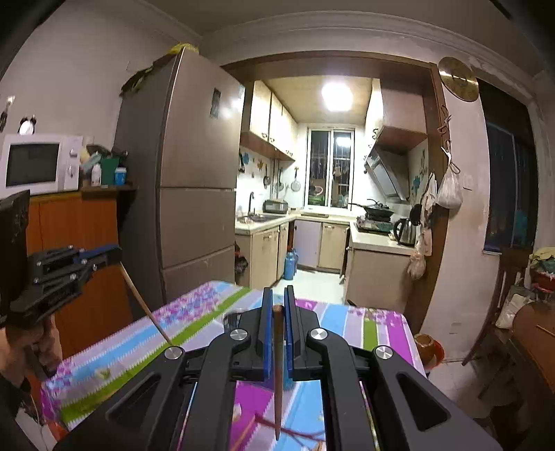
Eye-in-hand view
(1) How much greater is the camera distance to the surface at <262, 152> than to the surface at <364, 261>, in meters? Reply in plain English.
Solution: 1.31 meters behind.
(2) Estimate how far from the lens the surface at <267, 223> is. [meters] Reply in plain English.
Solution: Somewhere near 2.07 meters.
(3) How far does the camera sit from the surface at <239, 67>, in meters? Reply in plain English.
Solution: It's roughly 1.23 meters from the lens.
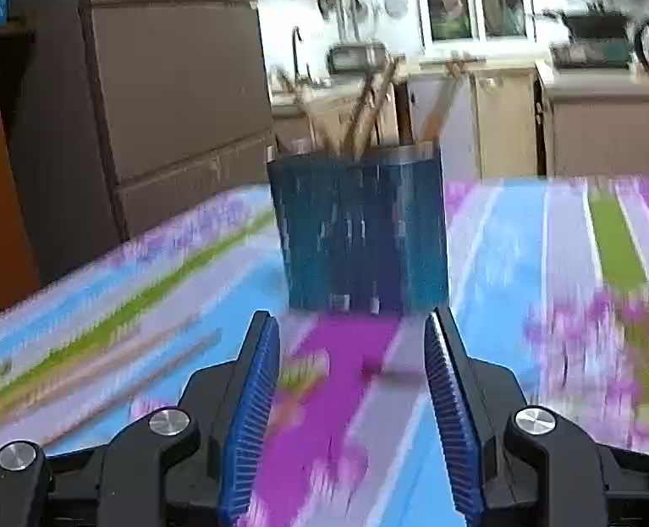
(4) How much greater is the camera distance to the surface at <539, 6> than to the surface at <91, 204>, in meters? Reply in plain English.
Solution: 1.89 meters behind.
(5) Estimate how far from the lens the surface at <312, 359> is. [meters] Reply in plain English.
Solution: Somewhere near 0.40 meters.
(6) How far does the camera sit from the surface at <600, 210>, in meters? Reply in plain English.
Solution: It's roughly 0.59 meters from the lens.
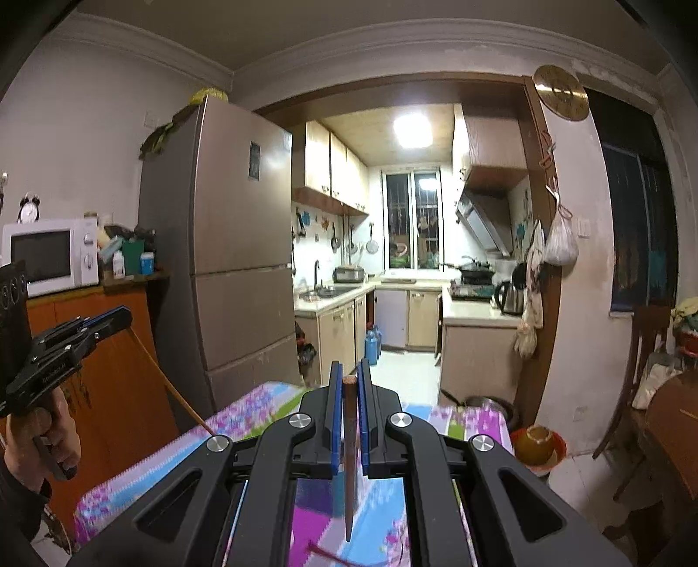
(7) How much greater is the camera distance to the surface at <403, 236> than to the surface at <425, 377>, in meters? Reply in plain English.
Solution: 1.05 meters behind.
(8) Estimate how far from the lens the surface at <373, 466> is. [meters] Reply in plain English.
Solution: Somewhere near 0.07 meters.
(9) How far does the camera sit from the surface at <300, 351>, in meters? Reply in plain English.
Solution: It's roughly 1.75 meters from the lens.
